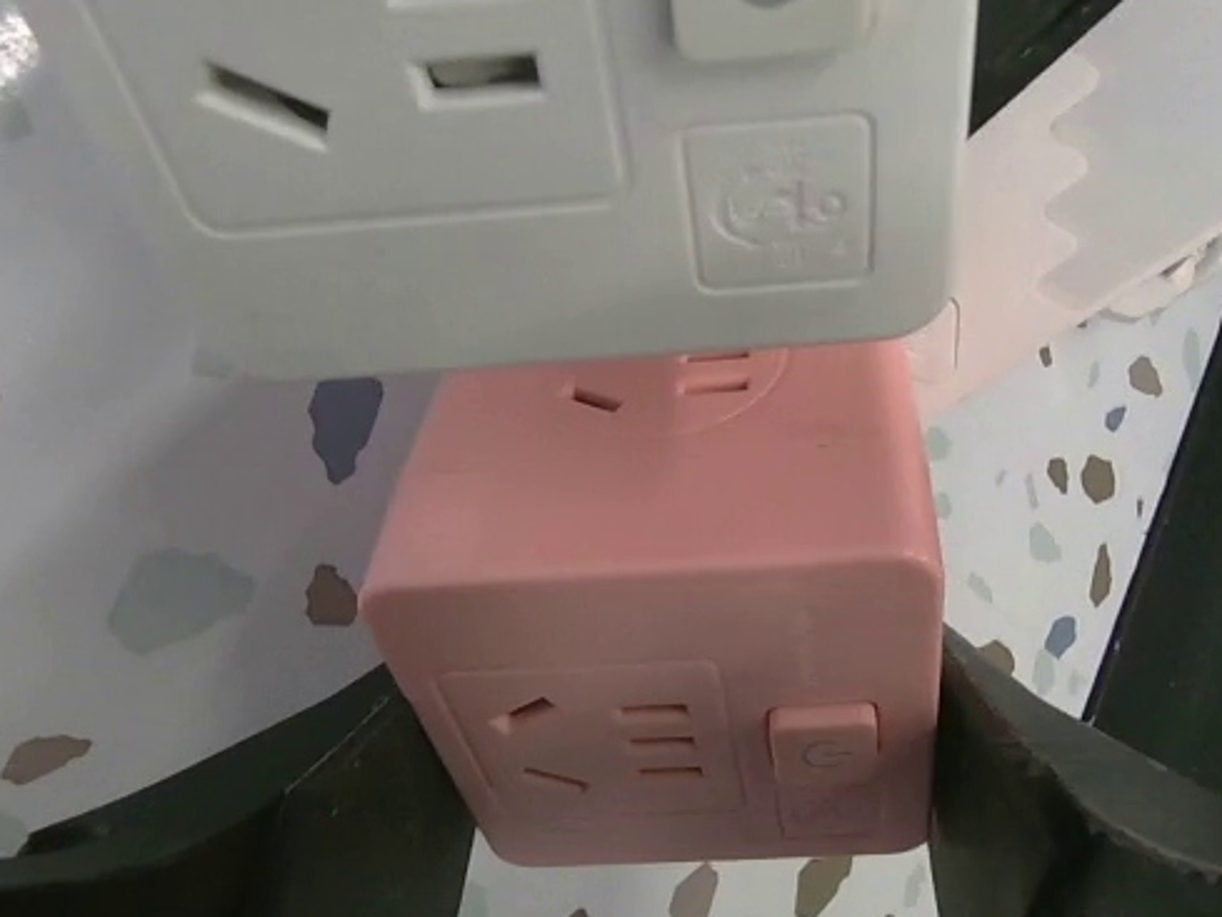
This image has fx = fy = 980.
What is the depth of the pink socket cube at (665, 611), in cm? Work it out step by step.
Actual span ~ 5.5 cm
Edges: (374, 629), (943, 594)
Apparent span = sqrt((943 - 374)**2 + (629 - 594)**2) = 570 px
Depth = focal length * actual span / apparent span = 980 * 5.5 / 570 = 9.5 cm
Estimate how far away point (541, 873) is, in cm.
19.0
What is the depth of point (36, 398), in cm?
13.6
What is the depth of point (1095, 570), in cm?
30.2
